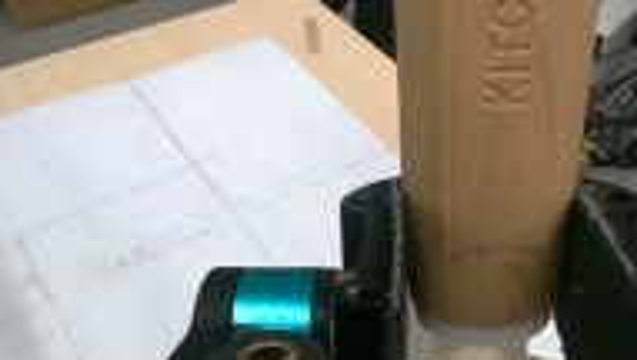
> Which object, the point at <61, 145> or the wooden utensil handle located at <505, 28>, has more distance to the camera?
the point at <61, 145>
> Can you tell how far the point at <75, 108> is from the camera?
60.6 centimeters
> Can you tell me which is farther away, the point at <305, 95> or the point at <215, 245>?
the point at <305, 95>
> Going by depth from the camera, is the point at <101, 178> the nearer one relative to the point at <311, 61>? Write 1 for yes and 0 for no.
1
> From the camera, how far is the point at <118, 275>?
47.5 centimeters
> How far would I have to move to get from the point at <75, 108> to the wooden utensil handle located at <505, 28> in a straight line?
56.7 centimeters
